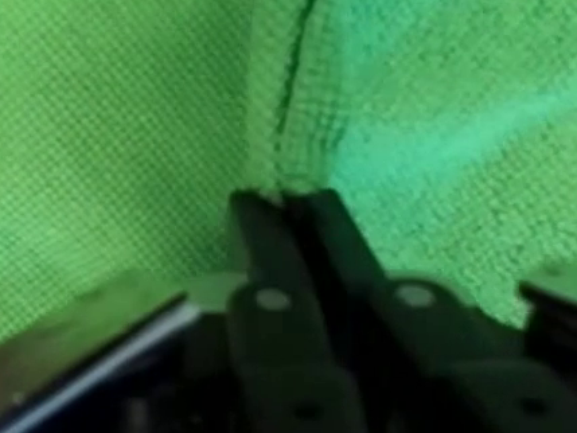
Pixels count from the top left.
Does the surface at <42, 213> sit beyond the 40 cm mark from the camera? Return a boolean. False
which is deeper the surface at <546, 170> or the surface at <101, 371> The surface at <546, 170>
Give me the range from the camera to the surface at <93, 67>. About 20.1 cm
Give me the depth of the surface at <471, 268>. About 20.2 cm
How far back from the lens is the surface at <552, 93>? About 19.6 cm
